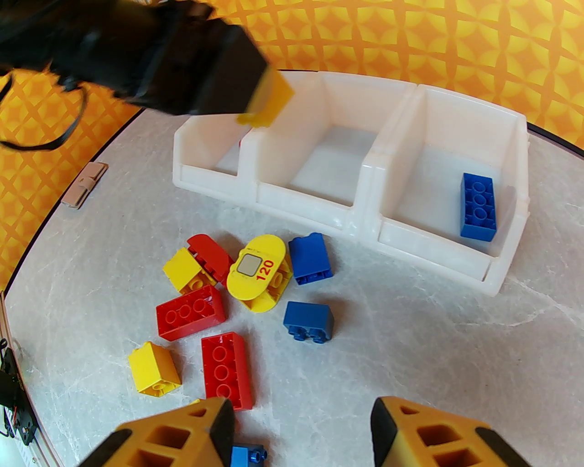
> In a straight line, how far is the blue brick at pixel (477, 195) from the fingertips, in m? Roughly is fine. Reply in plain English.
The gap between the jaw tips and the blue brick at pixel (477, 195) is about 0.24 m.
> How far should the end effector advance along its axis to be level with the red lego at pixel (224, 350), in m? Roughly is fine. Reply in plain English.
The remaining forward travel before the fingers are even with the red lego at pixel (224, 350) is 0.12 m.
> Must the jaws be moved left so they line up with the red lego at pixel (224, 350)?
yep
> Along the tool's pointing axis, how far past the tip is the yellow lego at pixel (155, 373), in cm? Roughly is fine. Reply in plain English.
The fingertips would draw level with the yellow lego at pixel (155, 373) after a forward move of 9 cm.
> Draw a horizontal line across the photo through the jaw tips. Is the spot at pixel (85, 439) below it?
Yep.
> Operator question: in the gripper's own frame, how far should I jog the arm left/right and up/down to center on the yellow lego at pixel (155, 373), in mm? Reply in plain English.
The in-plane displacement from the gripper axis to the yellow lego at pixel (155, 373) amounts to 120 mm to the left and 111 mm down.
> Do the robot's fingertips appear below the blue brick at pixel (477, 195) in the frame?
Yep.
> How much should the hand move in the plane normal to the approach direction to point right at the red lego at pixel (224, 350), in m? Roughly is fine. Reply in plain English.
To center the red lego at pixel (224, 350) on the tool axis, the gripper moves 0.06 m to the left and 0.10 m down.
